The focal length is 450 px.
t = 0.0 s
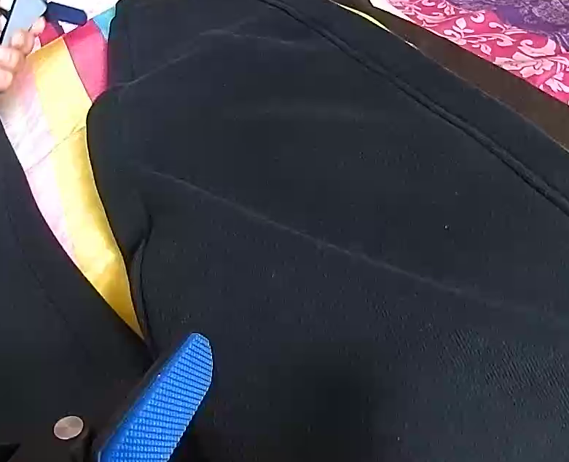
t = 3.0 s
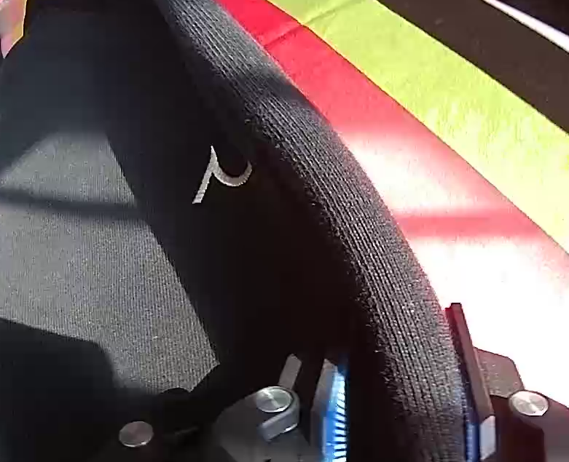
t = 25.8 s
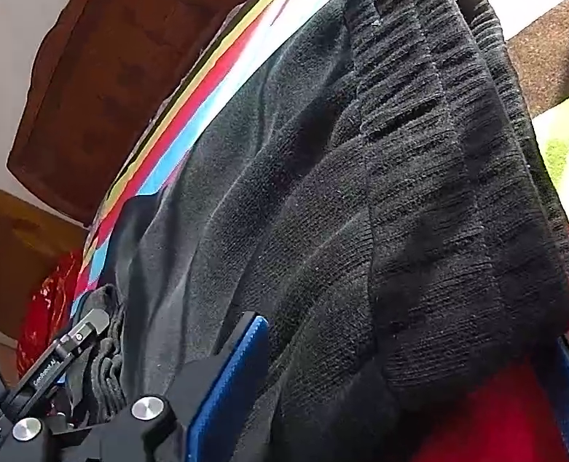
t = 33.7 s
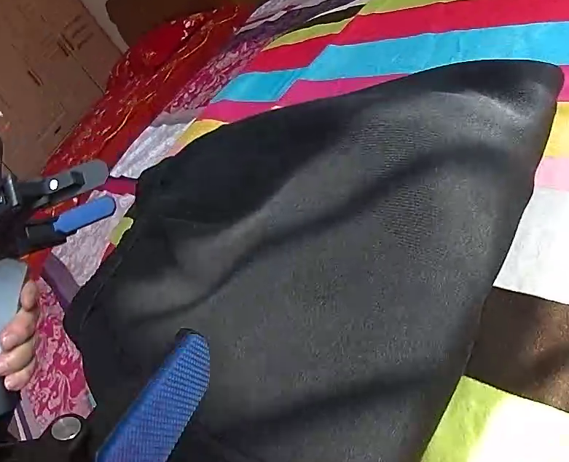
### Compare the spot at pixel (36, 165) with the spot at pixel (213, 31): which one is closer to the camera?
The spot at pixel (213, 31)

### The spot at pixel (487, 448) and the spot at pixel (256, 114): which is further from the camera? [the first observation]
The spot at pixel (256, 114)

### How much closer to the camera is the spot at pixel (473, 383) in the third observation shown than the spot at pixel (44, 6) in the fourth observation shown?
329.5 cm

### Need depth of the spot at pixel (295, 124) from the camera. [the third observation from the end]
10.8 cm

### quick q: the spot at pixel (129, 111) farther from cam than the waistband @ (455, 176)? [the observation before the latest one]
Yes

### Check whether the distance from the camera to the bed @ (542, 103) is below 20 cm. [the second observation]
Yes

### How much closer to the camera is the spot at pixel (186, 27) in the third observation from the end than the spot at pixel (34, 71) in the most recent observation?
341.8 cm

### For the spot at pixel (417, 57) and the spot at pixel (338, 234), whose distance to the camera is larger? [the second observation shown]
The spot at pixel (417, 57)

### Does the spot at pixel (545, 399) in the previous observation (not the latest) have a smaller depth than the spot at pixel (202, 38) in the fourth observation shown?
Yes

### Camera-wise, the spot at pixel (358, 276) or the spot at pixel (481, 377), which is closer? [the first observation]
The spot at pixel (481, 377)

